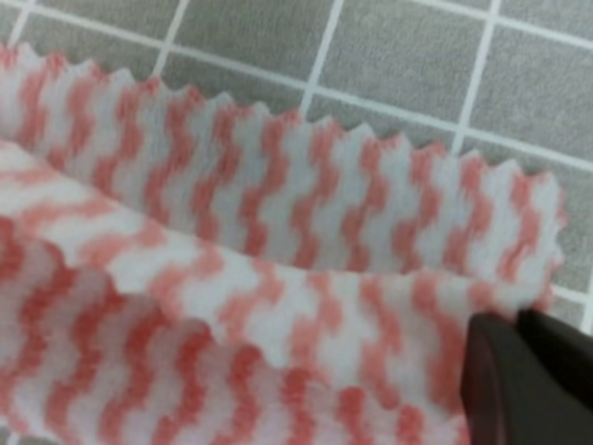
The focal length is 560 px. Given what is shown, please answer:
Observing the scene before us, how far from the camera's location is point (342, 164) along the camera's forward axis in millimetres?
161

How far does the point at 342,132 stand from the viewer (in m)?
0.161

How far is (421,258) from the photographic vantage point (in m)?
0.157

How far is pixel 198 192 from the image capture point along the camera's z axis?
0.531ft

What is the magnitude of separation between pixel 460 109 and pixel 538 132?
2.2 centimetres

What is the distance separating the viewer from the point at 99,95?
16.7 centimetres

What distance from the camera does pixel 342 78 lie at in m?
0.163

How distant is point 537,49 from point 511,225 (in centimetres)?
5.3

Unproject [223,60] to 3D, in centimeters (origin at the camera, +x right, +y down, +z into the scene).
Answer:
(-1.8, -5.2, 16.4)

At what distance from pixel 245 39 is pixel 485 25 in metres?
0.071

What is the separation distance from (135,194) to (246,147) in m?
0.034

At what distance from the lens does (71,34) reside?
0.169 metres

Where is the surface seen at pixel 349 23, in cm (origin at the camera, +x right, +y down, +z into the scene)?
(1.9, -6.3, 16.6)

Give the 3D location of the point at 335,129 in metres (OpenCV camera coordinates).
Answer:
(0.014, -0.031, 0.161)

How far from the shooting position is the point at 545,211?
0.515ft

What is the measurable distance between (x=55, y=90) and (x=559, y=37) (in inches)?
5.85

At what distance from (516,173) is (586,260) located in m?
0.030

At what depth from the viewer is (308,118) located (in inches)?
6.35
